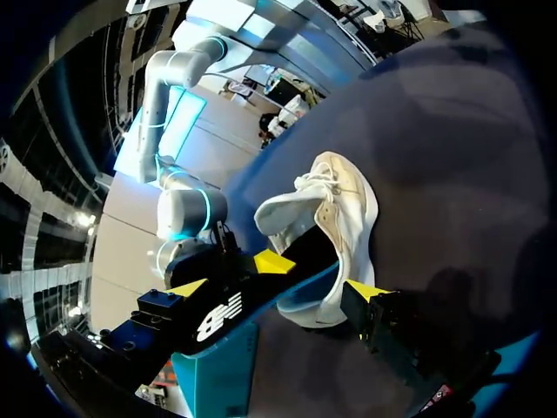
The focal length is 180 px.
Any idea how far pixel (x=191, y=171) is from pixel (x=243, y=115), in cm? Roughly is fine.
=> roughly 137 centimeters
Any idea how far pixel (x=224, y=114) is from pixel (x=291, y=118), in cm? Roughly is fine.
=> roughly 113 centimeters
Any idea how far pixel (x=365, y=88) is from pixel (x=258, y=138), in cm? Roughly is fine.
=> roughly 272 centimeters
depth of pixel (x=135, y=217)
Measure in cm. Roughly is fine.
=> roughly 167 centimeters
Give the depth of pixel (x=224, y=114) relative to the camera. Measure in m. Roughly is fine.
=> roughly 2.55 meters
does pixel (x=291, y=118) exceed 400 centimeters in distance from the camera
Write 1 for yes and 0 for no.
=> 0
